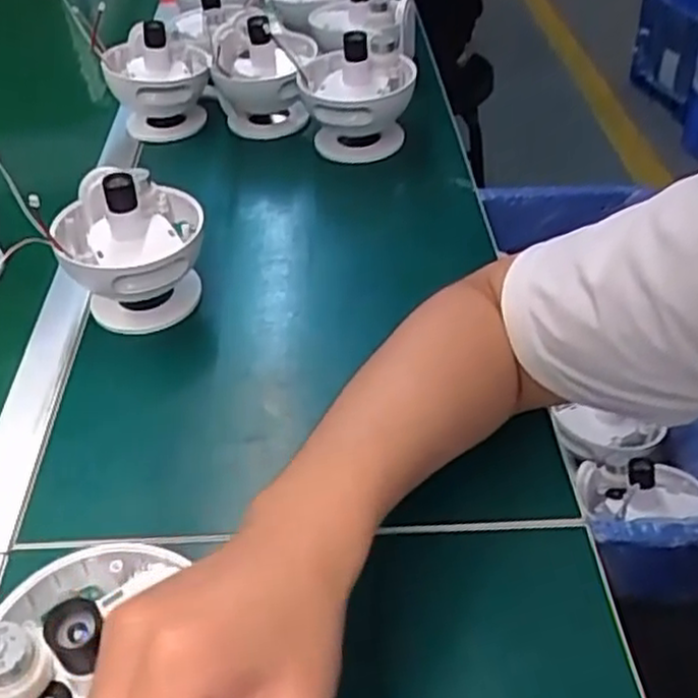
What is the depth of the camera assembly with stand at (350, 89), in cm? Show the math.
Edge pixels: (357, 30), (357, 164)
Actual span ≈ 14.1 cm
Span in the image = 164 − 30 = 134 px
Focal length ≈ 760 px
Depth = focal length × actual span / span in the image = 760 × 14.1 / 134 = 80.0 cm
